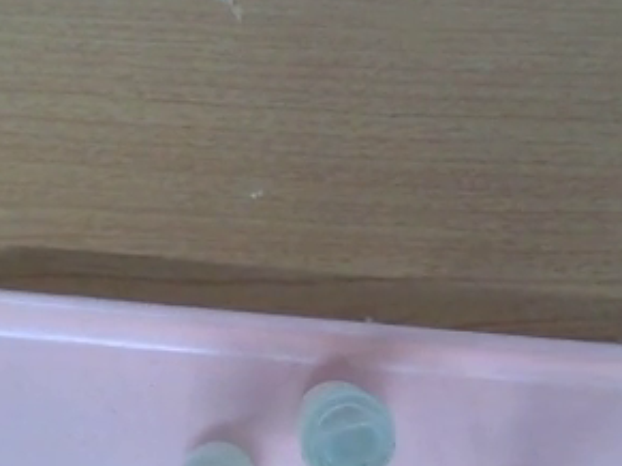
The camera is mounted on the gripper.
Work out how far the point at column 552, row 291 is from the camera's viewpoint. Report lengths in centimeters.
19.5
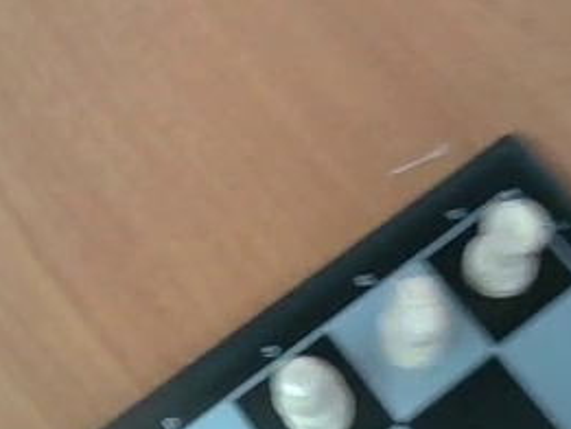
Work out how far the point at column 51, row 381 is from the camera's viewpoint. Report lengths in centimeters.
25.0
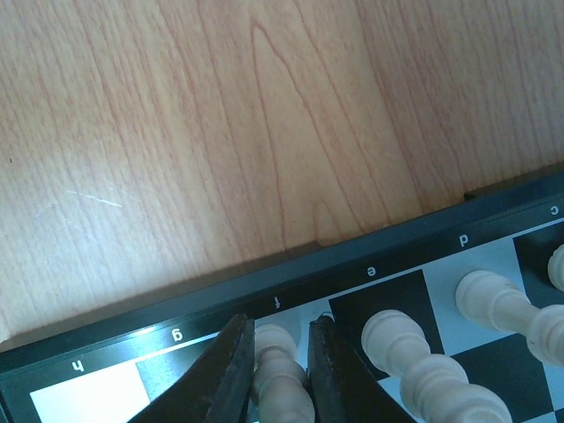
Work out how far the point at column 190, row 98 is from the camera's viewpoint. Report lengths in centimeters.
11.7
